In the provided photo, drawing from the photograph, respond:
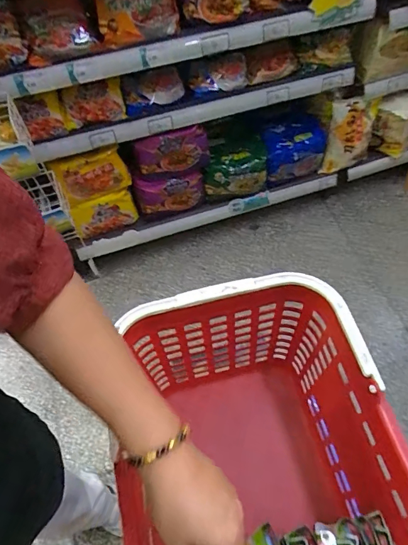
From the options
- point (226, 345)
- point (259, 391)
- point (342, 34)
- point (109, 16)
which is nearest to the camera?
point (226, 345)

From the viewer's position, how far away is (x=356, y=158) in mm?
1315

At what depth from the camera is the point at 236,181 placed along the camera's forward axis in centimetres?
126.6

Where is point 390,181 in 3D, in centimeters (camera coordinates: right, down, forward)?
(66.6, -32.5, 146.4)

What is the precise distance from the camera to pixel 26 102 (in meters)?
0.91

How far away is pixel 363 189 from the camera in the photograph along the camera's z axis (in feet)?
4.78

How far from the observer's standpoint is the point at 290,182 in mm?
1325

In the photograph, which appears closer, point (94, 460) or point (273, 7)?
point (273, 7)

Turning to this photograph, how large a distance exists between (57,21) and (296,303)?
2.475ft

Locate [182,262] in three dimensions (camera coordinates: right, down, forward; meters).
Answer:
(-0.074, -0.034, 1.428)

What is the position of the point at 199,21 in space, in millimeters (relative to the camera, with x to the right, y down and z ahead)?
(-9, -550, 907)

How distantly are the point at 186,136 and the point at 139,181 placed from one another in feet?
0.60

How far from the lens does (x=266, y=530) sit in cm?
49.1

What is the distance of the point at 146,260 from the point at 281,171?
21.24 inches

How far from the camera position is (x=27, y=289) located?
30.6cm

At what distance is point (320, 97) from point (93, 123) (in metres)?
0.68

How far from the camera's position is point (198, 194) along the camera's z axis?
4.102ft

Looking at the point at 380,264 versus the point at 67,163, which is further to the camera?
the point at 380,264

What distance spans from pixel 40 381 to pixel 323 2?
124.0 centimetres

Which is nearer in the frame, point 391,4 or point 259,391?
point 259,391

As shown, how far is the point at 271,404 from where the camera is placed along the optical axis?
2.242ft

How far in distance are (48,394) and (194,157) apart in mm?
805

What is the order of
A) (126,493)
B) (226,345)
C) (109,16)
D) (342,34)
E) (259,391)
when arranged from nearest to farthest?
(126,493) → (226,345) → (259,391) → (109,16) → (342,34)
